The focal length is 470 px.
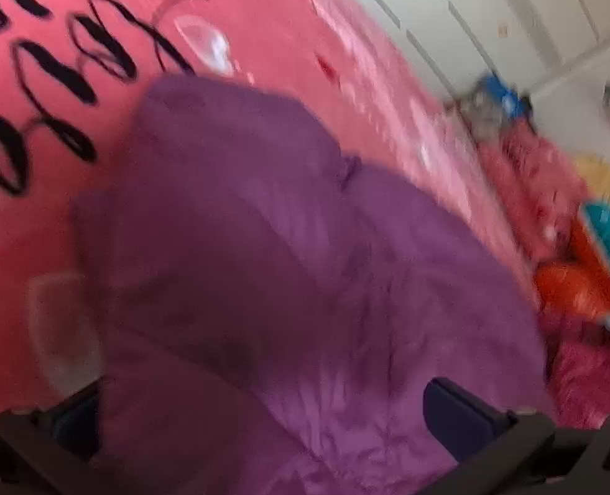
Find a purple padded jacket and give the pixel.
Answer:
[278, 261]

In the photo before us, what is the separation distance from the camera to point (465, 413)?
0.110m

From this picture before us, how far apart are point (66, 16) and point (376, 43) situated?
2.889ft

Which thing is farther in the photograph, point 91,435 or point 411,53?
point 411,53

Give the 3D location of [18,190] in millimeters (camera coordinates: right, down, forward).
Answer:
(-101, -22, 143)

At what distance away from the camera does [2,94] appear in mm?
153

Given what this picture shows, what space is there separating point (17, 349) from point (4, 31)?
0.488ft

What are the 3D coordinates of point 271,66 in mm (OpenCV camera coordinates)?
(-27, -155, 376)

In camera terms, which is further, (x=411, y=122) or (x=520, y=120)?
(x=520, y=120)

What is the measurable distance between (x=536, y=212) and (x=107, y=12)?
1.324 m

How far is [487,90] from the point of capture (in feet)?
7.251

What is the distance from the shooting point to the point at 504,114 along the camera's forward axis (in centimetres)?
204.9

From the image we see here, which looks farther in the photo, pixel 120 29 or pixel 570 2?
pixel 570 2

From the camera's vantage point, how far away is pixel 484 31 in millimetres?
2112

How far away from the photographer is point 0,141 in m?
0.144

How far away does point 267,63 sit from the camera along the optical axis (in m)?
0.372

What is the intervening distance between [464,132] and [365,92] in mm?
1546

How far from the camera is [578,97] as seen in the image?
2.084 metres
